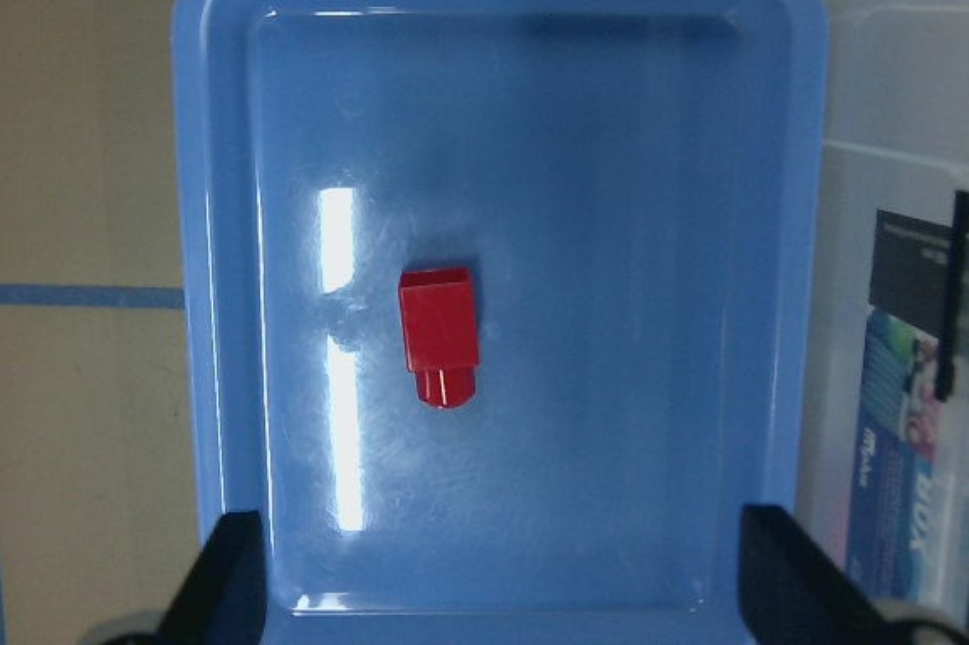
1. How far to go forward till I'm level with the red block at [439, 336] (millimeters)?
About 156 mm.
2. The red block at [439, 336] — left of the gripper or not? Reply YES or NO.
YES
